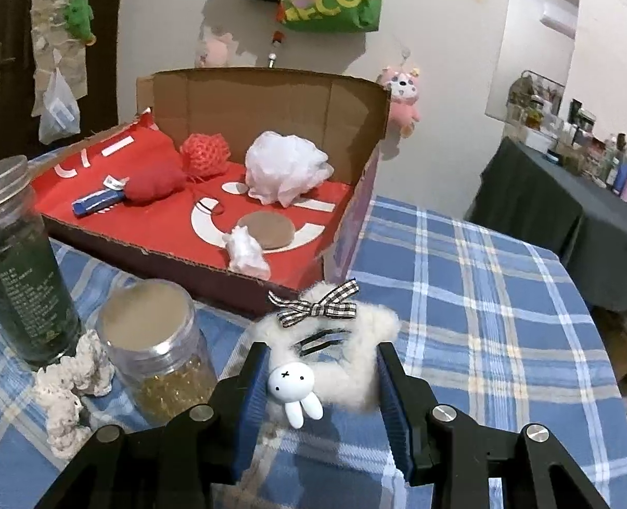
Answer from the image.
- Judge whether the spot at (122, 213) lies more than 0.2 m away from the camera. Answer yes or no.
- yes
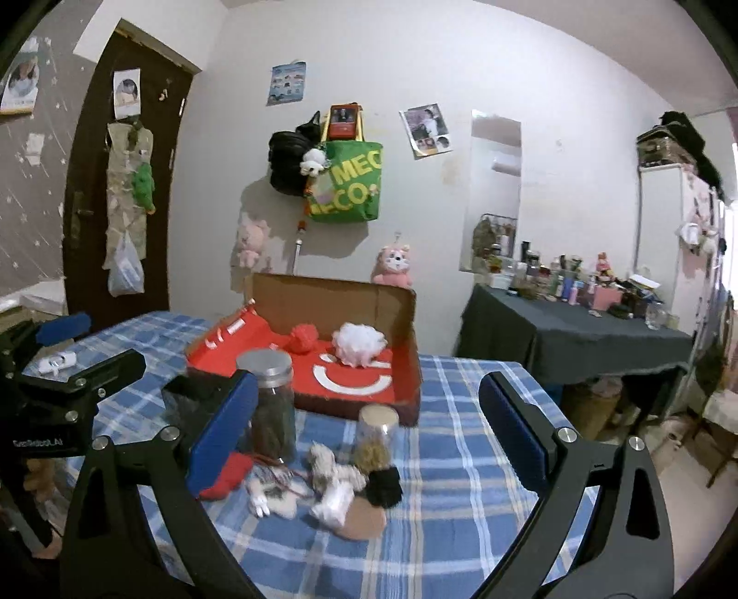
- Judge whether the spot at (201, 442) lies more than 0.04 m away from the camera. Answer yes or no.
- yes
